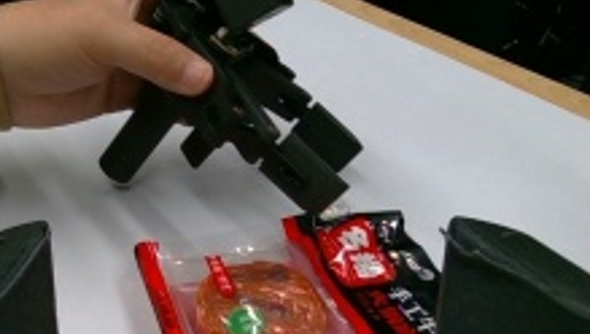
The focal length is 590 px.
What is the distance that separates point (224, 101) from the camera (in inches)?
11.15

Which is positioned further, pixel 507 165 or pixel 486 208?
pixel 507 165

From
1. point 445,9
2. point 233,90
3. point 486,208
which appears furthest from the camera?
point 445,9

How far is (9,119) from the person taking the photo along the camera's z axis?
303 millimetres

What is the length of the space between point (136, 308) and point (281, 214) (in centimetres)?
10.9

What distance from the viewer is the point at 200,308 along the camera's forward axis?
0.265 meters

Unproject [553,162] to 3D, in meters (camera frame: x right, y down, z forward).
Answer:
(0.167, -0.001, 0.420)

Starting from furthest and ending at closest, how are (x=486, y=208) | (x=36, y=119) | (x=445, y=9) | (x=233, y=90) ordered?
(x=445, y=9)
(x=486, y=208)
(x=36, y=119)
(x=233, y=90)

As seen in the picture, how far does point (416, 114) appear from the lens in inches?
18.23

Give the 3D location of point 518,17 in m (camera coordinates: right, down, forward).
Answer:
(0.622, -0.421, 1.833)

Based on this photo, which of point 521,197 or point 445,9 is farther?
point 445,9

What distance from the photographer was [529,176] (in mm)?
406

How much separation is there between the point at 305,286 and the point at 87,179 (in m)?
0.171

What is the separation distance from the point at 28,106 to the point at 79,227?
7.6 centimetres

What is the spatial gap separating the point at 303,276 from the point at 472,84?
28.3 cm

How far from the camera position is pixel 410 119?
455 millimetres

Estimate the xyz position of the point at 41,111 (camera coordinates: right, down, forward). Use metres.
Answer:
(-0.140, -0.031, 0.310)

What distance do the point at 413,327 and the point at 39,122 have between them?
0.225m

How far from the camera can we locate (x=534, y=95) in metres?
0.496

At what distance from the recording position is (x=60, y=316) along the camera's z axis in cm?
27.5

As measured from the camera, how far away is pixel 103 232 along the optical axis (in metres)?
0.328

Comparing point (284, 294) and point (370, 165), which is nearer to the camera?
point (284, 294)

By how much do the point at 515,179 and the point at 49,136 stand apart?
31.7 cm
